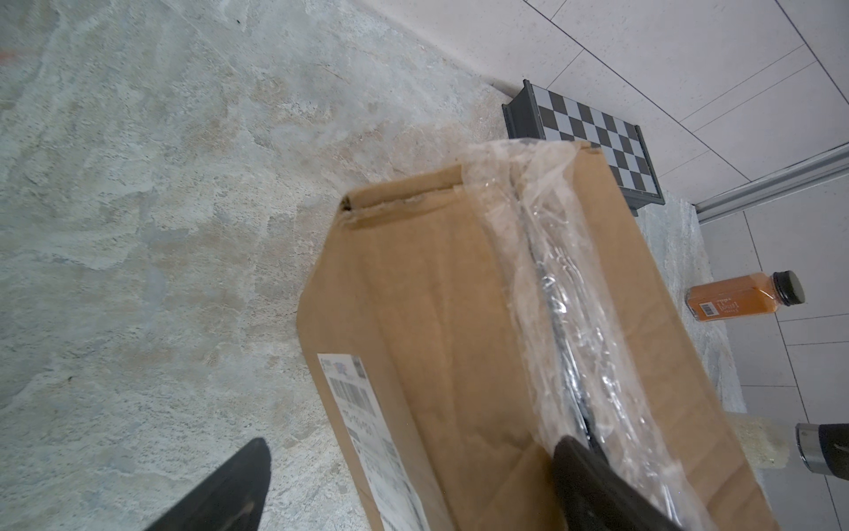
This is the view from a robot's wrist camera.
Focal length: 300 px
wrist cam up-down from the gripper axis to the small brown cardboard express box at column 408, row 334: 39 millimeters up
the small brown cardboard express box camera distance: 82 millimeters
